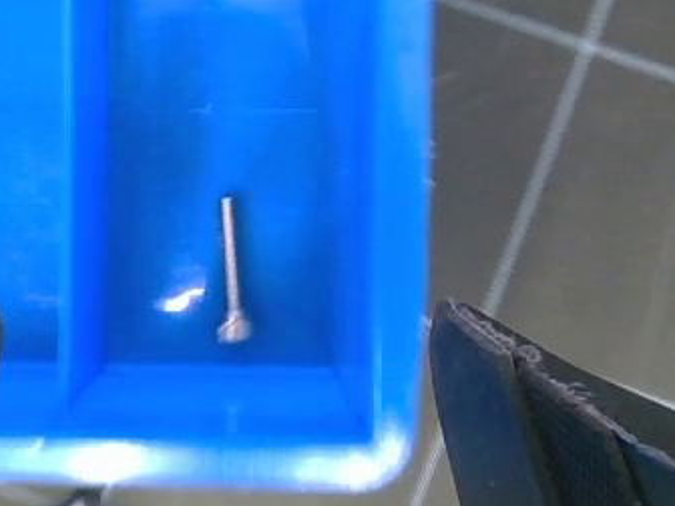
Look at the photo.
- the spot at pixel x=226, y=95 observed depth: 260 mm
- farther from viewpoint the spot at pixel x=280, y=496 vs the spot at pixel x=651, y=488: the spot at pixel x=280, y=496
- the spot at pixel x=657, y=504 depth estimate: 75 mm
- camera-to-spot at pixel x=430, y=386 distance: 283 mm
